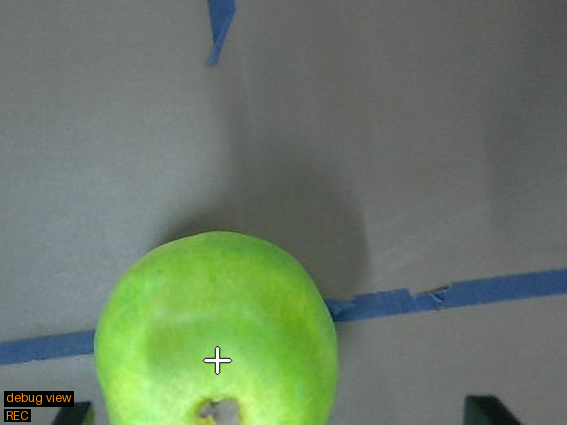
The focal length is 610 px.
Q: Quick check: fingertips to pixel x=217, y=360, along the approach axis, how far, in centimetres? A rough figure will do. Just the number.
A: 1
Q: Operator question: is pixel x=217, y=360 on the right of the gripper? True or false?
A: False.
